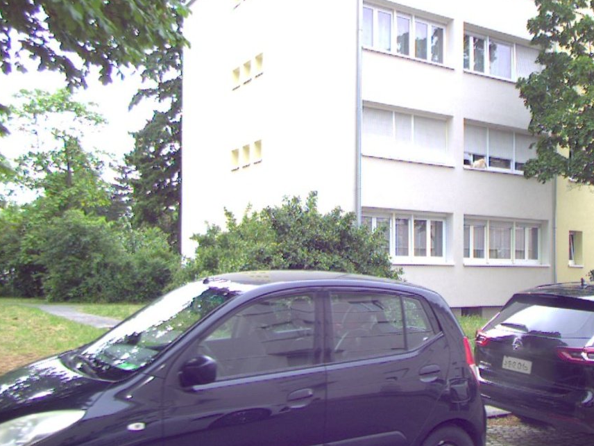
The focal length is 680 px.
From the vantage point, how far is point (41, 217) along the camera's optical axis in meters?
32.2

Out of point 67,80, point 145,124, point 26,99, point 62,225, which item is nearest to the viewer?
point 67,80

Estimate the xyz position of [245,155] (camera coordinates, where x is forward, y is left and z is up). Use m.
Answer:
(23.20, 1.66, 2.13)

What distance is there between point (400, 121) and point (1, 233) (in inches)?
1057

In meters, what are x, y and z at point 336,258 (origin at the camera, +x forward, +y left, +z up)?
(15.26, -0.91, -0.78)

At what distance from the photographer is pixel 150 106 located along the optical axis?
46245 mm

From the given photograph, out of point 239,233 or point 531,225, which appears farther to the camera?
point 531,225

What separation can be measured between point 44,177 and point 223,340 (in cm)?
3479

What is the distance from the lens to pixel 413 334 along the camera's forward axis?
475cm

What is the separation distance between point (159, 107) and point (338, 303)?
4184 centimetres

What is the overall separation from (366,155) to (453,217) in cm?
350

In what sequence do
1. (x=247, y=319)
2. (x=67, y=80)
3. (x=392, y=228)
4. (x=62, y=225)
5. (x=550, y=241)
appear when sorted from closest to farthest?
(x=247, y=319)
(x=67, y=80)
(x=392, y=228)
(x=550, y=241)
(x=62, y=225)

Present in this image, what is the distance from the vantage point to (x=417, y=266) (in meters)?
19.1

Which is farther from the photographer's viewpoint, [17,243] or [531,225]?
[17,243]

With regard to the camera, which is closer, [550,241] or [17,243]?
[550,241]

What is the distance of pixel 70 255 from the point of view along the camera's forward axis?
105ft

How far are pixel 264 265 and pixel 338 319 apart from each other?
9840 mm

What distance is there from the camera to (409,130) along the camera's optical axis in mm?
19581

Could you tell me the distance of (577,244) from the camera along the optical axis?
2268 cm

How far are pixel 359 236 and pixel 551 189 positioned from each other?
864cm

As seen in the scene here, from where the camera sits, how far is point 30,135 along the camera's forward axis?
40.1 m

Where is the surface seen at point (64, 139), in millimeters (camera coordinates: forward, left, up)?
(39515, 12920, 4451)

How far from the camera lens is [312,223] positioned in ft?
51.2
